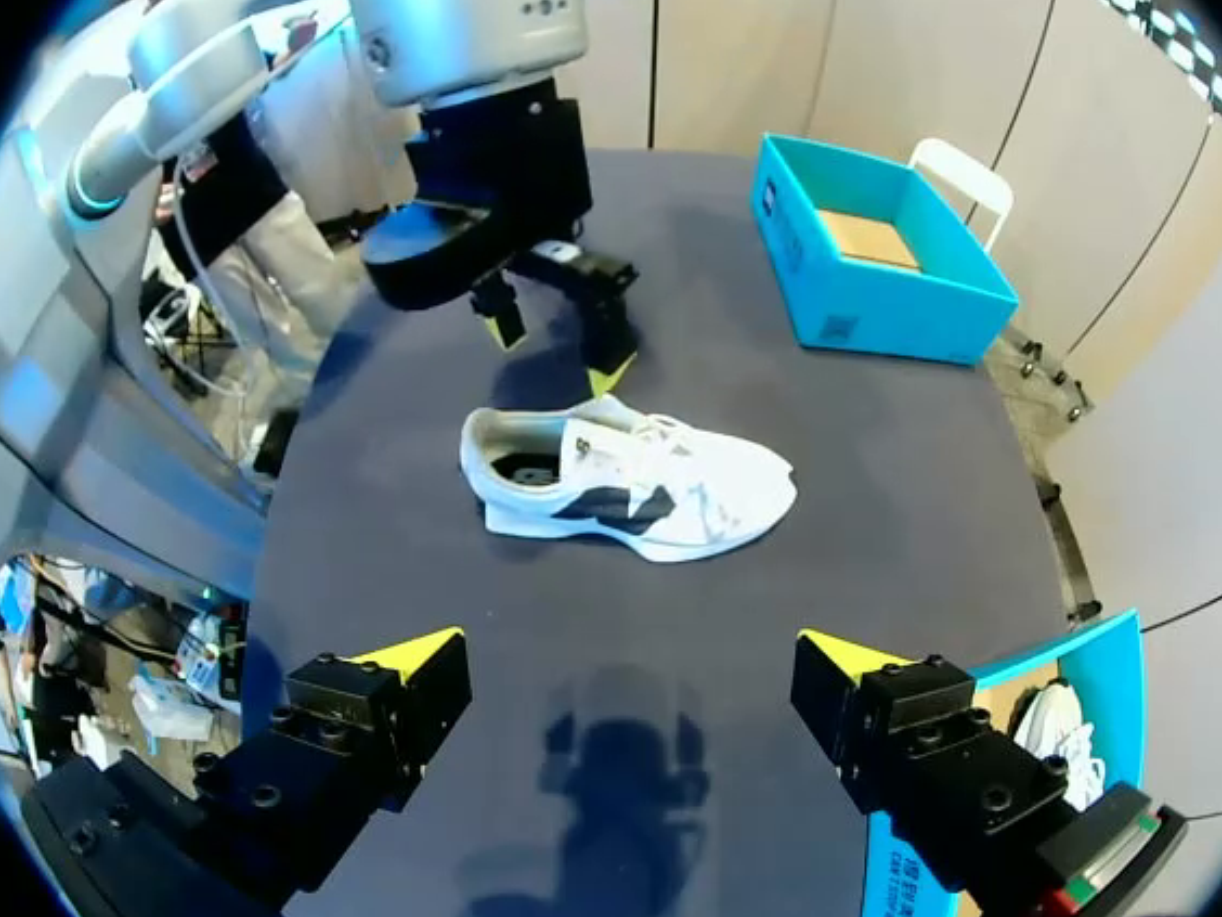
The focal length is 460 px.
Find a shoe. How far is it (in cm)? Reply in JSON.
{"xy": [661, 486], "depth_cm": 35.6}
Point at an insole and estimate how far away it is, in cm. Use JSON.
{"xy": [527, 469], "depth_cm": 40.2}
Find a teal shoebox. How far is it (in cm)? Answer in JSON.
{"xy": [941, 313], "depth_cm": 44.7}
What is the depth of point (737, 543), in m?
0.400
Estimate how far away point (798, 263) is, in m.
0.506
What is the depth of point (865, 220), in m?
0.686
